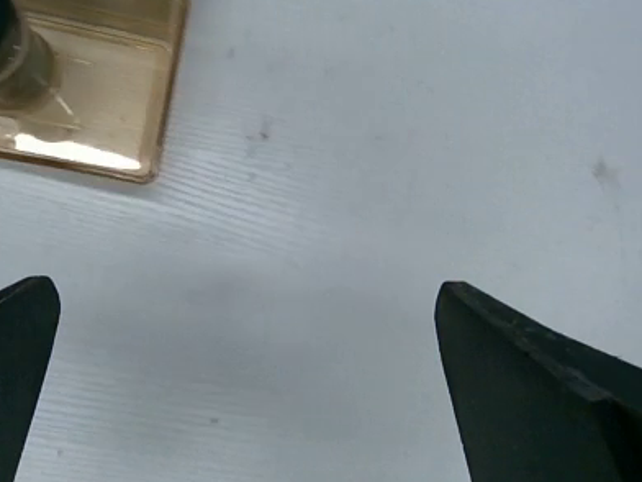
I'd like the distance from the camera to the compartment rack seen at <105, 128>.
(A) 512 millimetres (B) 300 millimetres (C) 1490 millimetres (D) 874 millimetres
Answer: B
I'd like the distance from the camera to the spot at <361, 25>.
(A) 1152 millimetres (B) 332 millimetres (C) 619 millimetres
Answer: B
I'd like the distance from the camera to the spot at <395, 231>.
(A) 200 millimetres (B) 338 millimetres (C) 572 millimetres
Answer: B
